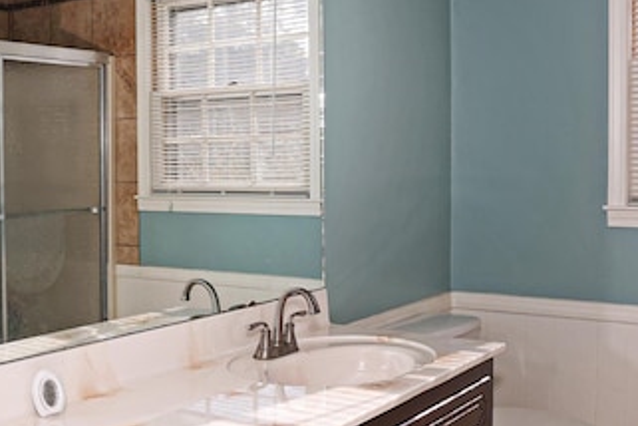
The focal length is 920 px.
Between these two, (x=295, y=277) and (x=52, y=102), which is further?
(x=295, y=277)

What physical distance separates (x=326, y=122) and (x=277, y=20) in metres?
0.40

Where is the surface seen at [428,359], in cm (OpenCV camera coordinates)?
(29, 39, 246)

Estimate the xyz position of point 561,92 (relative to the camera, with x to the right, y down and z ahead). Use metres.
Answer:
(0.92, -0.46, 3.53)

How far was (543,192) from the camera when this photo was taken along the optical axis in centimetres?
359

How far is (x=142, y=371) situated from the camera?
2.18 m

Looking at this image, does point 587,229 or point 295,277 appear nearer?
point 295,277

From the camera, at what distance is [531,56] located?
3.59 m

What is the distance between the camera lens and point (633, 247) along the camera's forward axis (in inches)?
135

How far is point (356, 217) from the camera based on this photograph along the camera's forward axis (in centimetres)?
311

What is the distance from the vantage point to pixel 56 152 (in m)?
1.96

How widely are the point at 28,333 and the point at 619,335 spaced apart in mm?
2344

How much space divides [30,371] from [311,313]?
1023mm

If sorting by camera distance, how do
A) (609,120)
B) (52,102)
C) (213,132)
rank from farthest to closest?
1. (609,120)
2. (213,132)
3. (52,102)

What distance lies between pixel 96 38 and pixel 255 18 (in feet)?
2.09

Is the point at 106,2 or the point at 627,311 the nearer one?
the point at 106,2

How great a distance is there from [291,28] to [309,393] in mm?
1142

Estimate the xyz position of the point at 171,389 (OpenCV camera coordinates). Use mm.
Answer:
(-336, 400, 2076)

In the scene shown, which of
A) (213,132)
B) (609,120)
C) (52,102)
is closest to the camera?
(52,102)

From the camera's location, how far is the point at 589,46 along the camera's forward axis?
3466 millimetres

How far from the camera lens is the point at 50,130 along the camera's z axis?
195cm

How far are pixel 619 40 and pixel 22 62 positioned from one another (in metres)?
2.31

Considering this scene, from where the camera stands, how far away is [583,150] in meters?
3.50
